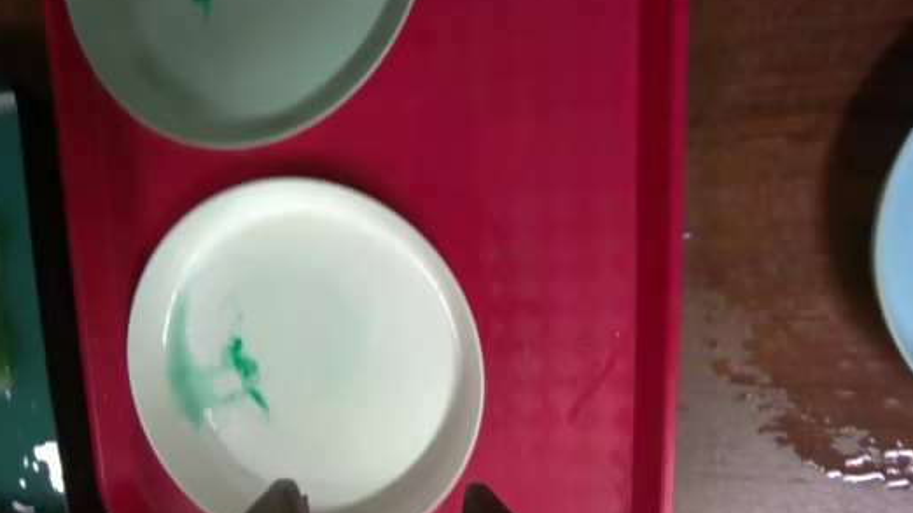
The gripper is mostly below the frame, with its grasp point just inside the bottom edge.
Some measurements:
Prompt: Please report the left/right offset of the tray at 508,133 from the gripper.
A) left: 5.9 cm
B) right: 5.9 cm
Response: B

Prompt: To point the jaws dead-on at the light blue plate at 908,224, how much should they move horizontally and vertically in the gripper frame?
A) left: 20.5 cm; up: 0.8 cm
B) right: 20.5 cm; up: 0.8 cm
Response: B

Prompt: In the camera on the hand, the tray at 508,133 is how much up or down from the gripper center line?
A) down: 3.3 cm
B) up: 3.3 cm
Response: B

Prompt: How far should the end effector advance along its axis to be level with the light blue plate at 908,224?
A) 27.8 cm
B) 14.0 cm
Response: B

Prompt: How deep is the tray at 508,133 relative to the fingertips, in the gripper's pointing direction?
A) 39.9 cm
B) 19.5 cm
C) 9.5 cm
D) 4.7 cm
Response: B

